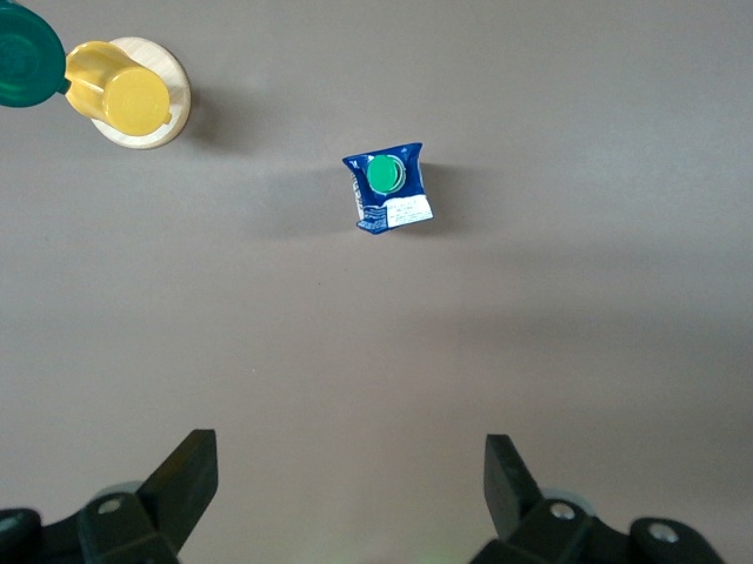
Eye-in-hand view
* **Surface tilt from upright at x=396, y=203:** 79 deg
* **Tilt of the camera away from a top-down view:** 9 deg
